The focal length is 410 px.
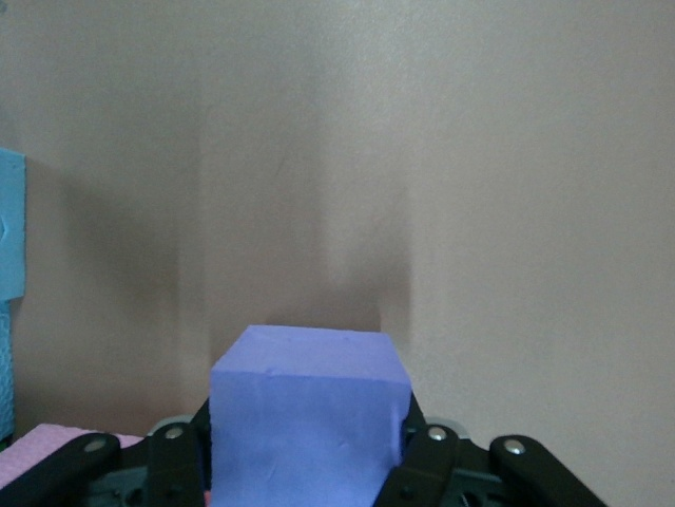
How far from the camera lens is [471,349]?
0.19 metres

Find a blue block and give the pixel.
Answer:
[10,226]

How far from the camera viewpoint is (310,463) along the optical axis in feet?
0.40

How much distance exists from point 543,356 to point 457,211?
7.9 centimetres

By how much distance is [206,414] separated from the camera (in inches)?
4.97

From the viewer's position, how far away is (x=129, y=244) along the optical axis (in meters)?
0.17

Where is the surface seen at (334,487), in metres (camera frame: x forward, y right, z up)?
(0.122, -0.002, -0.069)

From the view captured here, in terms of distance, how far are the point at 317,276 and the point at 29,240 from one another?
0.12 m

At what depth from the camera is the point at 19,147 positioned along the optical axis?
16.8 centimetres

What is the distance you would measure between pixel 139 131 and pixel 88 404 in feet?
0.39

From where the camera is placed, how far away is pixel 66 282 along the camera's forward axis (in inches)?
6.80

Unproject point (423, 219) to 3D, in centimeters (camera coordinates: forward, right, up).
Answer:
(18.1, 3.6, 1.7)

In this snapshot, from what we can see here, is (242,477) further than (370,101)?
No

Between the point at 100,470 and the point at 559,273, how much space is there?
18.8 cm

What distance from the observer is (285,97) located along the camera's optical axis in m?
0.17

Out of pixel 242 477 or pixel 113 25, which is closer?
pixel 242 477

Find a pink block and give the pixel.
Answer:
[47,450]

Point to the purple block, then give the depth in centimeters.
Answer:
(307, 417), 11.9 centimeters

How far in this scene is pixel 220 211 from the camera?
175mm
